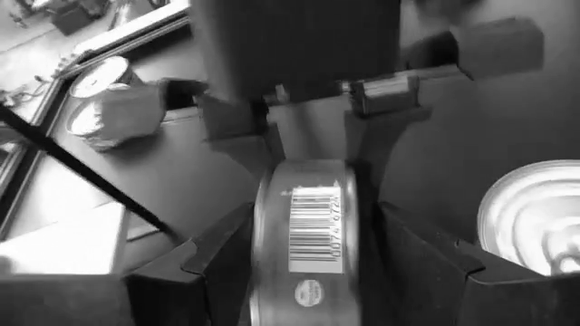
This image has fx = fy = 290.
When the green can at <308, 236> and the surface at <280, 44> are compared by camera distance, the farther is the green can at <308, 236>.
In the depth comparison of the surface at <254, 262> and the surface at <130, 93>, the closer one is the surface at <254, 262>.
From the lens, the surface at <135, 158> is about 32.7 cm away.
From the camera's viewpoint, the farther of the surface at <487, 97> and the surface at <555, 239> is the surface at <487, 97>.
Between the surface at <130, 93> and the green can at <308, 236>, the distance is 9.5 cm.
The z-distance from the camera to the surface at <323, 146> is 25.4 cm.
